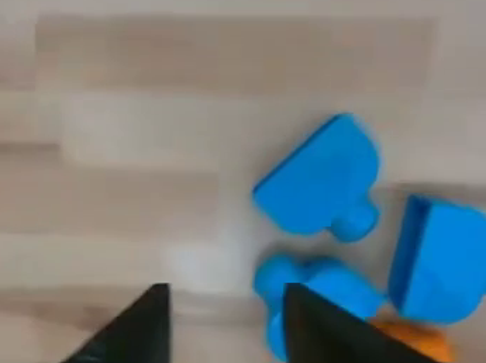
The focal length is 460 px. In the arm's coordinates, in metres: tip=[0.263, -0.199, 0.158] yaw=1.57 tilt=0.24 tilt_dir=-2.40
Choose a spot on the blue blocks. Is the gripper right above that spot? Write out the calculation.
Blue blocks: pixel (317, 176)
Going straight down, the gripper lands at: (259, 208)
Error right in the image ≈ 0.030 m
Error up in the image ≈ 0.021 m
Image right, in the arm's axes = (cos(yaw), sin(yaw)) = (cos(1.57), sin(1.57)) = (0.001, 1.000)
Image up, in the arm's axes = (-sin(yaw), cos(yaw)) = (-1.000, 0.001)
Move = error right * image right + error up * image up = 0.030 * (0.001, 1.000) + 0.021 * (-1.000, 0.001) = (-0.021, 0.030) m
Goal = tip + move = (0.263, -0.199) + (-0.021, 0.030) = (0.242, -0.169) m
Distance to move = sqrt((-0.021)^2 + 0.030^2) = 0.037 m
Lined up (within 0.02 m)? 0.037 >= 0.02, so no
